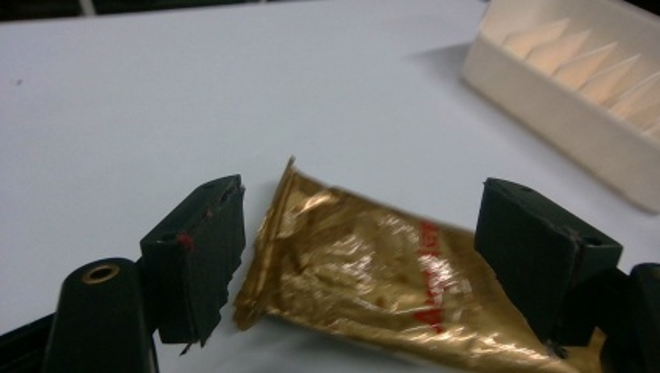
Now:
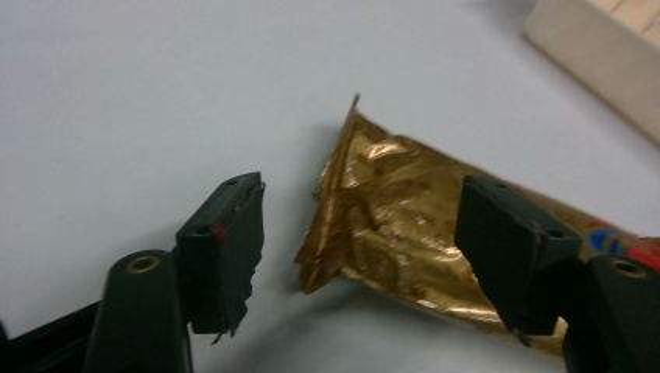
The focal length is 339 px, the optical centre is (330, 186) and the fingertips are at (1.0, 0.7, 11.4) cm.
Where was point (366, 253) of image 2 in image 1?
[290, 293]
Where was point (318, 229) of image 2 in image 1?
[256, 274]
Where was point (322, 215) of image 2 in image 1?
[260, 262]
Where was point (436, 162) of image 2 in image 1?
[360, 209]
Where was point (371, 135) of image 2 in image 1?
[306, 190]
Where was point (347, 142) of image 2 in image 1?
[285, 197]
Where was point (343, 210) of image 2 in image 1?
[278, 257]
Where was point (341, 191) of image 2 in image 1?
[278, 241]
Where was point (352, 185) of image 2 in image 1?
[287, 235]
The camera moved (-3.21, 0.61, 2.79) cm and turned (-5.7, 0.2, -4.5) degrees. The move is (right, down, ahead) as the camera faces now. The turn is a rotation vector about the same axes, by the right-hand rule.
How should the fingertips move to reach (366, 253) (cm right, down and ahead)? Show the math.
Match in image 1: (290, 293)
Lens distortion: small
Corrected for the turn = (290, 293) rotated by (5.7, -0.2, 4.5) degrees = (283, 254)
Parallax in x = 283 − 366 = -83 px
Pixels from centre = 283 − 330 = -47 px
Depth = (focal length × move right − pixels from centre × move ahead) ÷ parallax = (339 × (-3.21) − (-47) × 2.79) ÷ (-83) = (-1088.19 − (-131.13)) ÷ (-83) = -957.06 ÷ (-83) = 11.5 cm
Right of the camera = (x − centre x) × depth ÷ focal length = (366 − 330) × 11.5 ÷ 339 = 1.2 cm
Down from the camera = (y − centre y) × depth ÷ focal length = (253 − 186) × 11.5 ÷ 339 = 2.3 cm
Offset = (right, down, depth) − fingertips = (1.2, 2.3, 11.5) − (1.0, 0.7, 11.4) = (0.2, 1.6, 0.1) cm
Between the fingers? maybe
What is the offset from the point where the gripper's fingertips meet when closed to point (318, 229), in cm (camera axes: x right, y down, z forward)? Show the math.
Match in image 1: (256, 274)
Lens distortion: small
Corrected for the turn = (256, 274) rotated by (5.7, -0.2, 4.5) degrees = (251, 233)
Parallax in x = 251 − 318 = -67 px
Pixels from centre = 251 − 330 = -79 px
Depth = (focal length × move right − pixels from centre × move ahead) ÷ parallax = (339 × (-3.21) − (-79) × 2.79) ÷ (-67) = (-1088.19 − (-220.41)) ÷ (-67) = -867.78 ÷ (-67) = 13.0 cm
Right of the camera = (x − centre x) × depth ÷ focal length = (318 − 330) × 13.0 ÷ 339 = -0.5 cm
Down from the camera = (y − centre y) × depth ÷ focal length = (229 − 186) × 13.0 ÷ 339 = 1.6 cm
Offset = (right, down, depth) − fingertips = (-0.5, 1.6, 13.0) − (1.0, 0.7, 11.4) = (-1.5, 0.9, 1.6) cm
Between the fingers? maybe
